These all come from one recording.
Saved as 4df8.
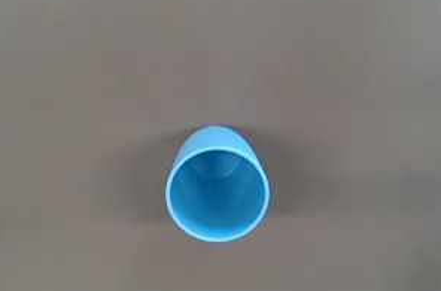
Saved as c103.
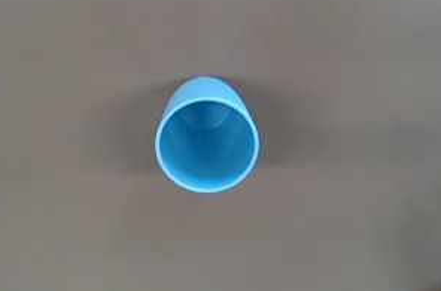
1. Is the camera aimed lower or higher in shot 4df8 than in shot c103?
higher
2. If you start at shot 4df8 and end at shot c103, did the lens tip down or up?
down
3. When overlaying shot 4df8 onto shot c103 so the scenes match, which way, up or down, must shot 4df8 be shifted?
up
